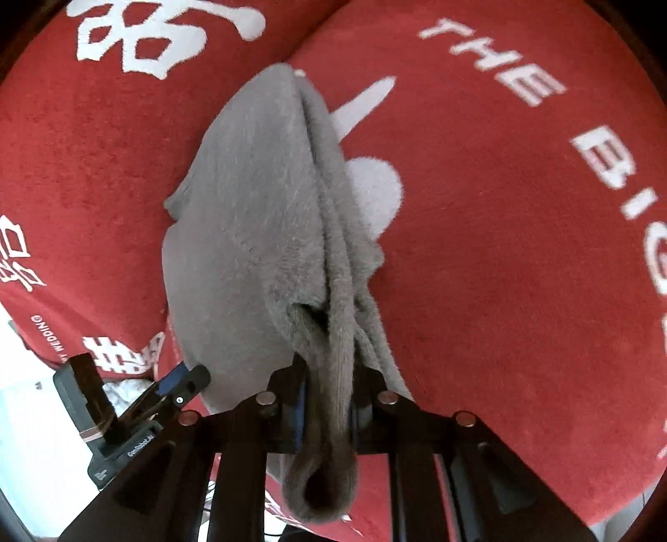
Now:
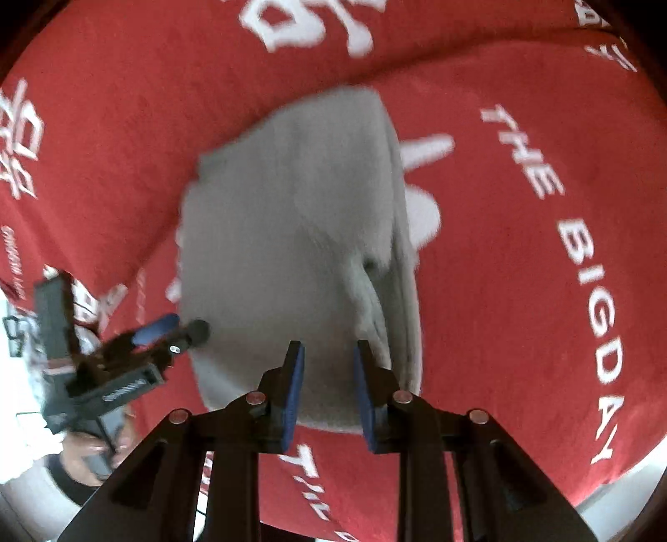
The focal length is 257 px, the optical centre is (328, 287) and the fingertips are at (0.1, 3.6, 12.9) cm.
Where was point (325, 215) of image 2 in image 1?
[252, 241]
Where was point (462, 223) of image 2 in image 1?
[430, 178]
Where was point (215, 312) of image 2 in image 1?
[206, 359]
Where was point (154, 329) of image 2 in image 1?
[170, 379]
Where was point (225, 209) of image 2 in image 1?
[188, 252]
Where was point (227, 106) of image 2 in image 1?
[162, 148]
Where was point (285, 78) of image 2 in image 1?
[199, 96]
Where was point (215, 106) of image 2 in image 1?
[151, 154]
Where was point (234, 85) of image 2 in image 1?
[156, 128]
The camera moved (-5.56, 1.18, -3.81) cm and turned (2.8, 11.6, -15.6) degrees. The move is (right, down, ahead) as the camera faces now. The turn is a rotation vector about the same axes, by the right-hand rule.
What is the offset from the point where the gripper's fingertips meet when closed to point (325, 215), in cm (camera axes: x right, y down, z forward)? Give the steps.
Match in image 1: (252, 241)
Lens distortion: small
Corrected for the turn = (252, 241) rotated by (-2.8, -11.6, 15.6) degrees = (208, 223)
Disparity in x = 208 - 325 = -117 px
Pixels from centre = 208 - 328 = -120 px
Depth = (focal length * move right - pixels from centre * move ahead) / disparity = (257 * (-5.56) - (-120) * (-3.81)) / (-117) = (-1428.92 - 457.2) / (-117) = -1886.12 / (-117) = 16.1 cm
Right of the camera ~ -0.1 cm
Down from the camera ~ -4.7 cm
Offset = (right, down, depth) - fingertips = (-0.1, -4.7, 16.1) - (0.1, 3.6, 12.9) = (-0.2, -8.3, 3.2) cm
If I closed now, would that point be between the fingertips? no
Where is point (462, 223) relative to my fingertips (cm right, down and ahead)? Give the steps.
Match in image 1: (430, 178)
Lens distortion: too large to triangulate
Depth ~ 15.8 cm
Right of the camera ~ 9.4 cm
Down from the camera ~ -4.5 cm
Offset = (right, down, depth) - fingertips = (9.4, -4.5, 15.8) - (0.1, 3.6, 12.9) = (9.3, -8.1, 2.9) cm
If I closed now, would that point be between the fingertips? no
